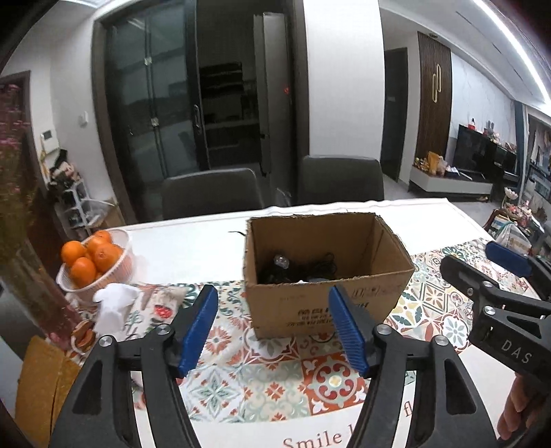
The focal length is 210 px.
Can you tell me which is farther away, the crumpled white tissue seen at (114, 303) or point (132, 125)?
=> Point (132, 125).
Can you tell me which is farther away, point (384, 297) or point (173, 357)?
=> Point (384, 297).
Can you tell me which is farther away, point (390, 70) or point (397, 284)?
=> Point (390, 70).
